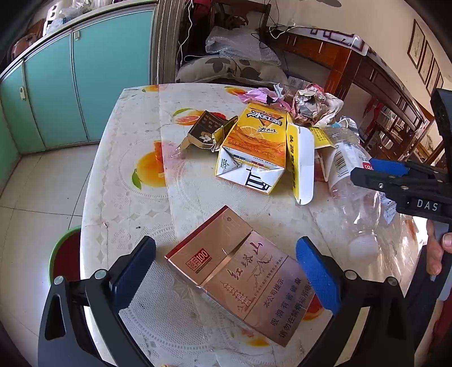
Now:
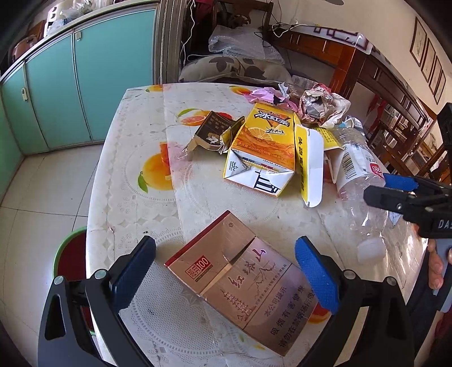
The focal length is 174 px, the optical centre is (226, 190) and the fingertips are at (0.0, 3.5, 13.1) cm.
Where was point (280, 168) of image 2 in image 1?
[271, 165]
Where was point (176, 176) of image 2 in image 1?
[169, 174]
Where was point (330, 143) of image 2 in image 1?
[322, 142]
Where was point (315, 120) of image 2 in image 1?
[308, 119]
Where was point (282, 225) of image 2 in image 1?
[273, 222]
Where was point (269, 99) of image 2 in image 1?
[262, 99]
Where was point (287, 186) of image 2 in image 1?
[278, 183]
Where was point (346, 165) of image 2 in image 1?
[338, 163]
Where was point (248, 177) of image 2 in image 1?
[239, 175]
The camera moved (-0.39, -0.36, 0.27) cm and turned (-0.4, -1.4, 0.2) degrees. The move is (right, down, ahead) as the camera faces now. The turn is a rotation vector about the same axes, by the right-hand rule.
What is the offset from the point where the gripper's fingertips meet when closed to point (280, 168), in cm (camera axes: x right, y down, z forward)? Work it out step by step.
In image 1: (271, 165)
Lens distortion: small
With the camera's turn undone = (271, 165) rotated by (0.4, 1.4, -0.2) degrees = (276, 163)
Shift in y = 163 - 168 = -5 px, too small to triangulate
Depth by eye ~ 13.1 cm
Right of the camera ~ 4.3 cm
Down from the camera ~ -1.7 cm
From the fingertips = (right, down, depth) - fingertips = (4.3, -1.7, 13.1) - (0.0, 3.5, 13.1) = (4.3, -5.2, 0.0) cm
Is that point where the fingertips would close? no
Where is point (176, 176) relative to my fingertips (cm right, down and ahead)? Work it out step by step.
In image 1: (169, 174)
Lens distortion: small
With the camera's turn undone = (169, 174) rotated by (0.4, 1.4, -0.2) degrees = (174, 173)
Shift in y = 173 - 176 = -3 px, too small to triangulate
Depth by eye ~ 15.7 cm
Right of the camera ~ -4.7 cm
Down from the camera ~ -1.2 cm
From the fingertips = (right, down, depth) - fingertips = (-4.7, -1.2, 15.7) - (0.0, 3.5, 13.1) = (-4.7, -4.7, 2.6) cm
Is that point where the fingertips would close? no
